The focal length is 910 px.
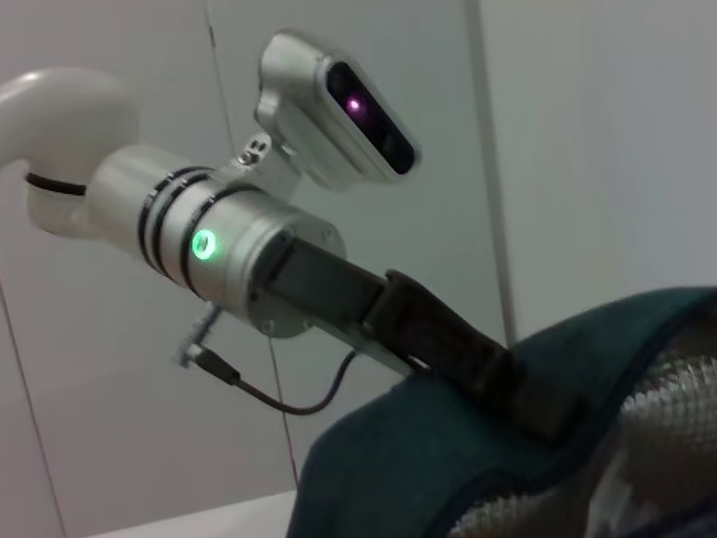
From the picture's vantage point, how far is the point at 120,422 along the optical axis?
1.412 metres

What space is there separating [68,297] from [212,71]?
39.5 centimetres

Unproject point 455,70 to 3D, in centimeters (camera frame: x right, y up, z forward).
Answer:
(13.4, 27.3, 126.2)

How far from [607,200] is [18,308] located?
873 millimetres

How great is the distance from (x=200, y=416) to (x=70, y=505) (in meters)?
0.248

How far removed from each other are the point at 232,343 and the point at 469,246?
382 mm

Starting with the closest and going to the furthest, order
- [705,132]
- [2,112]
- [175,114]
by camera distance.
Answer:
[2,112]
[705,132]
[175,114]

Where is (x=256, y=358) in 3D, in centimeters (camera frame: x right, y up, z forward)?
(-15.3, -13.5, 138.9)

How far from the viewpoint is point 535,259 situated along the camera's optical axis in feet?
3.817

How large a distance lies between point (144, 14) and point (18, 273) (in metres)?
0.415

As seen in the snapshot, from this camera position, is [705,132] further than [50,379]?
No

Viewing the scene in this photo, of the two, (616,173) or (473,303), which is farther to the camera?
(473,303)

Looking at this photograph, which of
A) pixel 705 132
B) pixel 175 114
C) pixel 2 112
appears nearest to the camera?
pixel 2 112

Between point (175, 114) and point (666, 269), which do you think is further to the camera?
point (175, 114)

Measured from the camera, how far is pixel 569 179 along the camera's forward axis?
1.008 metres

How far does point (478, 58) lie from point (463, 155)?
13.8 cm

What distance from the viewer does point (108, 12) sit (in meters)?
1.236

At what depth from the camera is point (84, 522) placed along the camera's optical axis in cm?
145.0

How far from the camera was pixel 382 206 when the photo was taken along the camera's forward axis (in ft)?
4.296

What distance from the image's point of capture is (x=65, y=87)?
48.9cm

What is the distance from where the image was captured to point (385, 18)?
1246mm

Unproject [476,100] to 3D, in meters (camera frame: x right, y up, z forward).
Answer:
(0.164, 0.233, 1.268)

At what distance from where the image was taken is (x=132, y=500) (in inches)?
56.84
